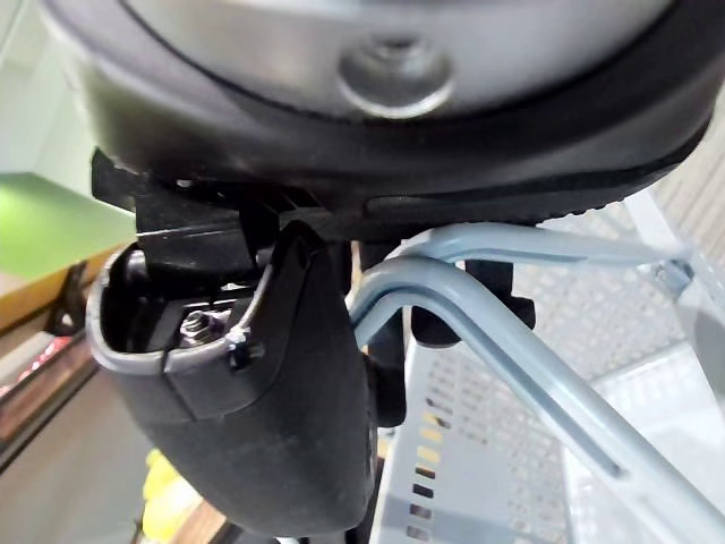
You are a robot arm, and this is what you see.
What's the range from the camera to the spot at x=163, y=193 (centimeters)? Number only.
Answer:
6.1
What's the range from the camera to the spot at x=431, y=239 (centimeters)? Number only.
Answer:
8.6
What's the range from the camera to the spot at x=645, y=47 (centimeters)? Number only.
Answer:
4.6
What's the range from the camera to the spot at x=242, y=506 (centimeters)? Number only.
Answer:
7.0
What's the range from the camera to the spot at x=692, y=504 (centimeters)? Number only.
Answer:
8.1
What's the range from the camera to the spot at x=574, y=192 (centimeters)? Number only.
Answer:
6.3
